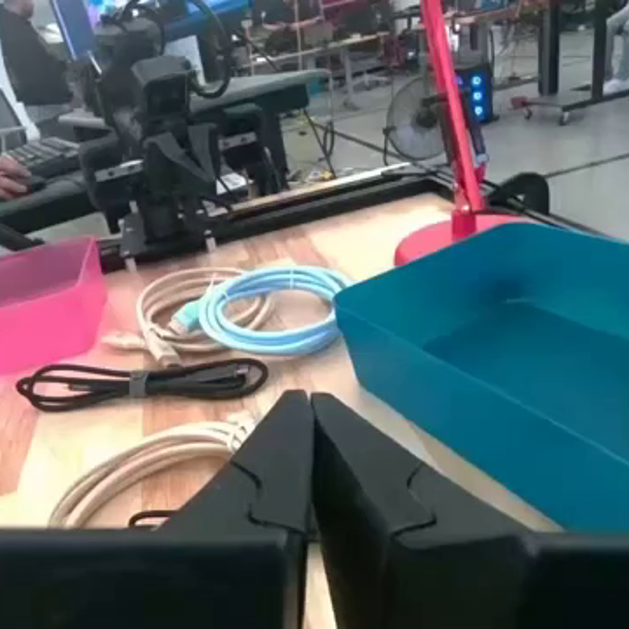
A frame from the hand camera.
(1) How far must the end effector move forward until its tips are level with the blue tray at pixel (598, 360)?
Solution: 251 millimeters ahead.
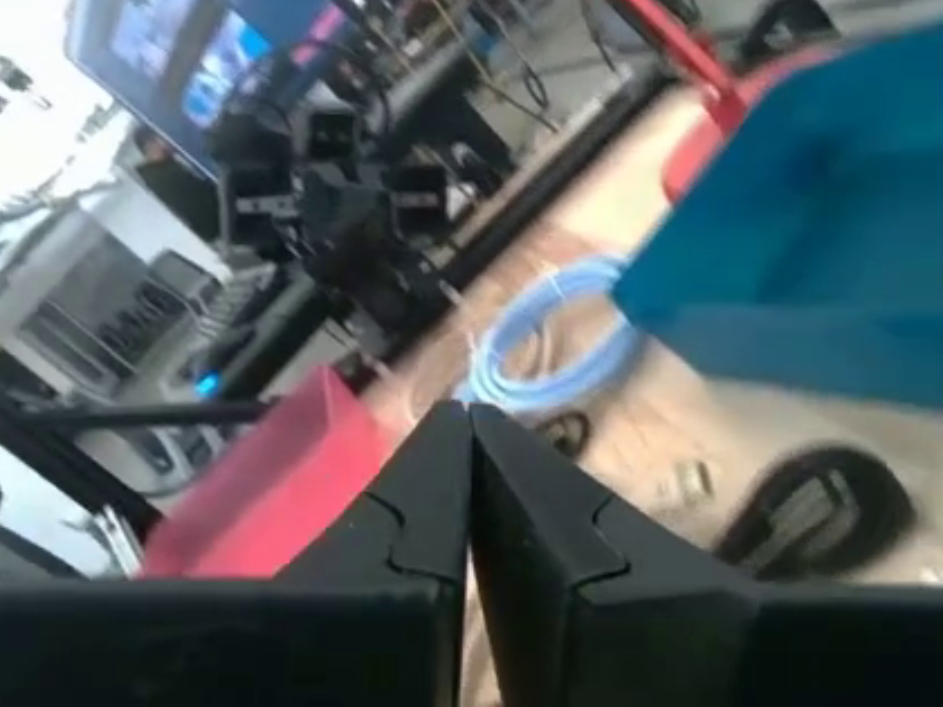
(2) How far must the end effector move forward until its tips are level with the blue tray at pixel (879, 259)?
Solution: 249 millimeters ahead.
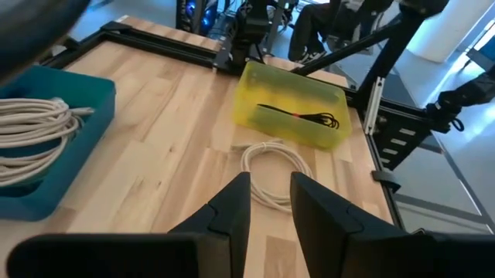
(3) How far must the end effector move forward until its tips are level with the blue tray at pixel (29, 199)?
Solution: 144 millimeters ahead.
